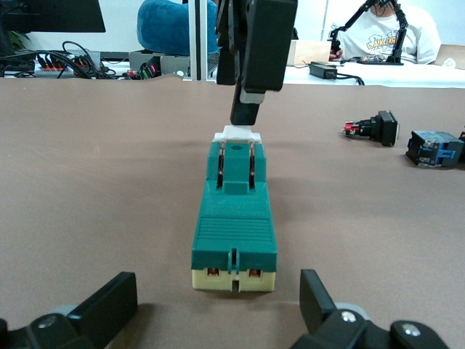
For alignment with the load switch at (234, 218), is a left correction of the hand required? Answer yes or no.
no
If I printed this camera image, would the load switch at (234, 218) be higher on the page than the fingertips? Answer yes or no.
yes
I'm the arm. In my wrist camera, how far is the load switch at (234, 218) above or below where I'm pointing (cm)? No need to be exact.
4 cm up
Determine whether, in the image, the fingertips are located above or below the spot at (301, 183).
below
